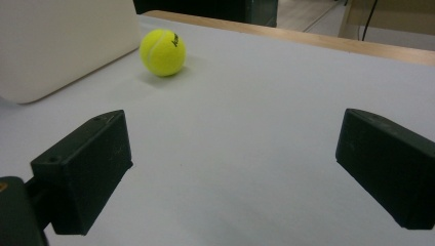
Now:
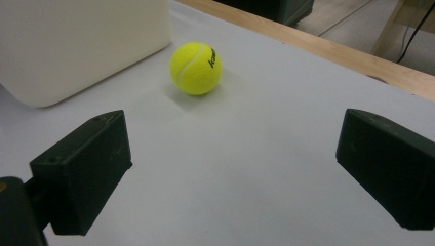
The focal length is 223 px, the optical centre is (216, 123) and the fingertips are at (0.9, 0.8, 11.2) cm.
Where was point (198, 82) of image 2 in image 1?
[165, 59]
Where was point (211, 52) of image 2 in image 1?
[174, 35]
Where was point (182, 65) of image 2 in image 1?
[149, 46]
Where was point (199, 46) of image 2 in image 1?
[163, 31]
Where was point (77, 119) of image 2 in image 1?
[61, 113]
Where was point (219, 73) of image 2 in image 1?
[183, 52]
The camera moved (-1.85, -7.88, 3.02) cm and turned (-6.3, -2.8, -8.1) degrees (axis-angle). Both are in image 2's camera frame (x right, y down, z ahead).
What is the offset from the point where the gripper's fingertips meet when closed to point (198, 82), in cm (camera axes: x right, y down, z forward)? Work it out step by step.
Same point in image 1: (165, 59)
Lens distortion: small
Without the rotation = (165, 59) rotated by (6.3, 2.8, 8.1) degrees = (186, 26)
Disparity in y = 26 - 82 = -56 px
Pixels from centre = 26 - 123 = -97 px
Depth = (focal length * move down - pixels from centre * move ahead) / disparity = (223 * (-7.88) - (-97) * 3.02) / (-56) = (-1757.24 - (-292.94)) / (-56) = -1464.3 / (-56) = 26.1 cm
Right of the camera = (x - centre x) * depth / focal length = (198 - 216) * 26.1 / 223 = -2.1 cm
Down from the camera = (y - centre y) * depth / focal length = (82 - 123) * 26.1 / 223 = -4.8 cm
From the fingertips = (right, down, depth) - fingertips = (-2.1, -4.8, 26.1) - (0.9, 0.8, 11.2) = (-3.0, -5.6, 14.9) cm
Between the fingers? no
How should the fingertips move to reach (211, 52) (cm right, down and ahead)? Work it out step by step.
Same point in image 1: (174, 35)
Lens distortion: small
Without the rotation = (174, 35) rotated by (6.3, 2.8, 8.1) degrees = (198, 1)
Disparity in y = 1 - 52 = -51 px
Pixels from centre = 1 - 123 = -122 px
Depth = (focal length * move down - pixels from centre * move ahead) / disparity = (223 * (-7.88) - (-122) * 3.02) / (-51) = (-1757.24 - (-368.44)) / (-51) = -1388.8 / (-51) = 27.2 cm
Right of the camera = (x - centre x) * depth / focal length = (211 - 216) * 27.2 / 223 = -0.6 cm
Down from the camera = (y - centre y) * depth / focal length = (52 - 123) * 27.2 / 223 = -8.7 cm
From the fingertips = (right, down, depth) - fingertips = (-0.6, -8.7, 27.2) - (0.9, 0.8, 11.2) = (-1.5, -9.5, 16.0) cm
Between the fingers? no
